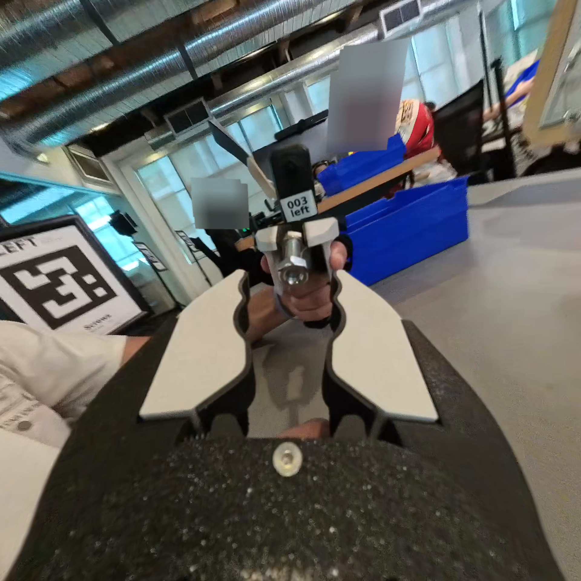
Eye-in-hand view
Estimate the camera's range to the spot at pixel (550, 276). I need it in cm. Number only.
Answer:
25.7
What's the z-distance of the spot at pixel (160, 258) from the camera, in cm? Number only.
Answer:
472.0
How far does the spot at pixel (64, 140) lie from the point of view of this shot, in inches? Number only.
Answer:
113.4
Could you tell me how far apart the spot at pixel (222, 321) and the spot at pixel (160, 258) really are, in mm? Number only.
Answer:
5300
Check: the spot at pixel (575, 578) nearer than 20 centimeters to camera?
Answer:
yes
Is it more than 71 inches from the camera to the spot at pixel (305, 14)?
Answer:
yes
